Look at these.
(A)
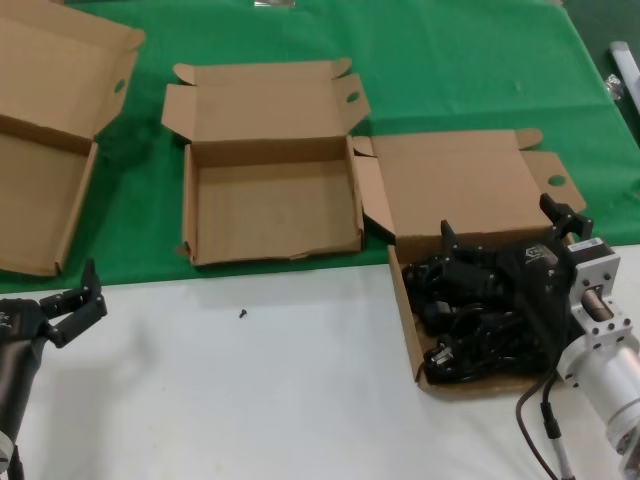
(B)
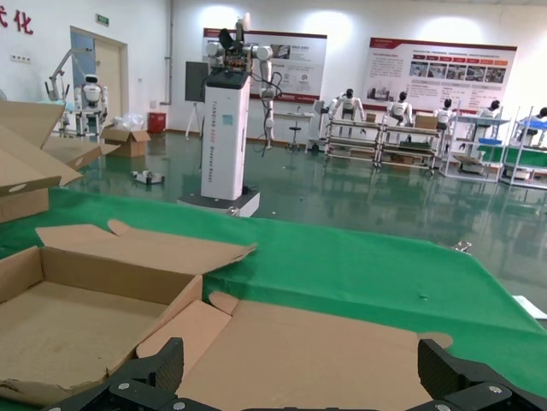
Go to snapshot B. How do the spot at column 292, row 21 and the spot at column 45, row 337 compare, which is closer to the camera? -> the spot at column 45, row 337
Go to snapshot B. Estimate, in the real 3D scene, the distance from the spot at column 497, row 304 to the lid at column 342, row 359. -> 32.8 cm
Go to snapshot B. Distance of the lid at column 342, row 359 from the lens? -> 38.5 cm
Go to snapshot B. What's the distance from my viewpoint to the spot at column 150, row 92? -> 667.2 cm
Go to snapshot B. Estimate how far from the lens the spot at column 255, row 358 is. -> 36.2 cm
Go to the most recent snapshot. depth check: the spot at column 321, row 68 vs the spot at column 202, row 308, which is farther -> the spot at column 321, row 68
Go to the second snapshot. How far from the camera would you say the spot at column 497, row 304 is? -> 54.2 cm
